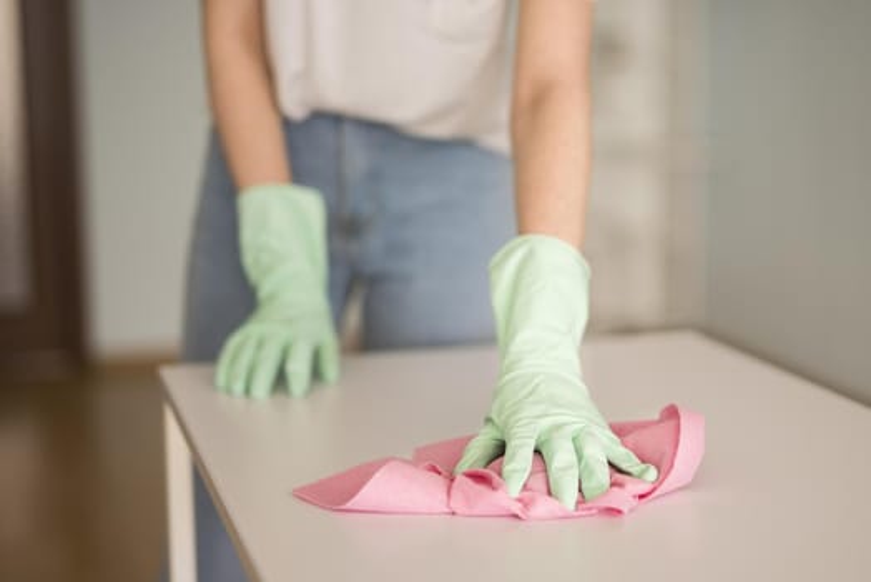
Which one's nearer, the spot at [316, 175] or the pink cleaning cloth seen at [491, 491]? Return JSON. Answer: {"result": "pink cleaning cloth seen at [491, 491]"}
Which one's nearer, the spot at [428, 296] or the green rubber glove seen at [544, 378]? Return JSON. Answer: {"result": "green rubber glove seen at [544, 378]"}
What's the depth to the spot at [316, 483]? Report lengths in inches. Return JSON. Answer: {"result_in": 70}
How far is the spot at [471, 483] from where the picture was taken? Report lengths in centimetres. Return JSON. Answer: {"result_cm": 172}
